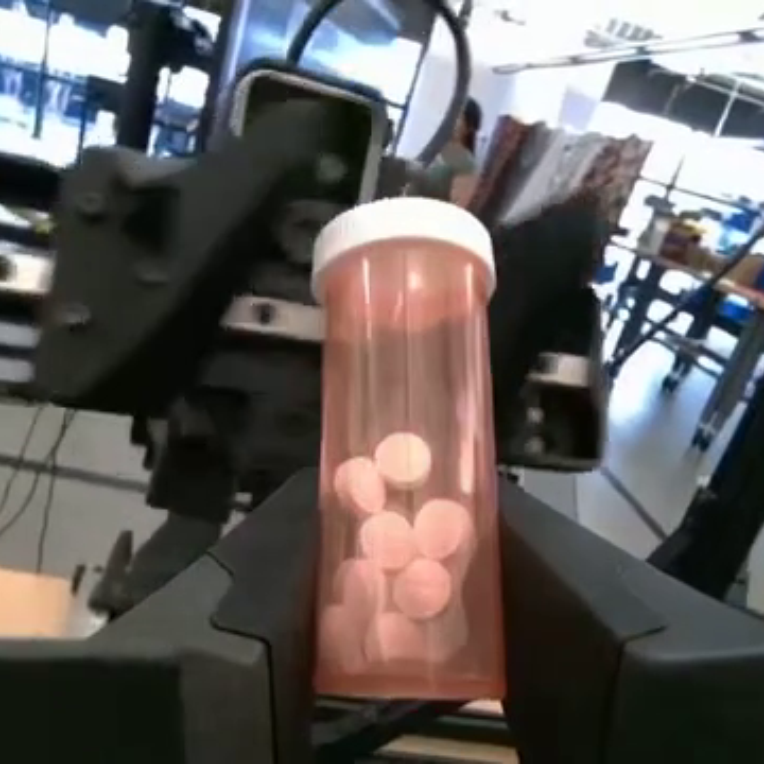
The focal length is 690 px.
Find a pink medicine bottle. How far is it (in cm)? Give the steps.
Pixel: (402, 262)
Opposite edges: (407, 198), (409, 697)
Size in the image = sqrt((409 - 407)^2 + (697 - 198)^2) = 499 px
Physical size: about 6.7 cm
Distance = focal length * physical size / size in the image = 690 * 6.7 / 499 = 9.3 cm
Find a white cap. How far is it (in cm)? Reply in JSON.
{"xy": [408, 215], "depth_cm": 9.9}
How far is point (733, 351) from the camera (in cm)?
410.2
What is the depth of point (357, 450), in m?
0.093
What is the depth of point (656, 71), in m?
4.530
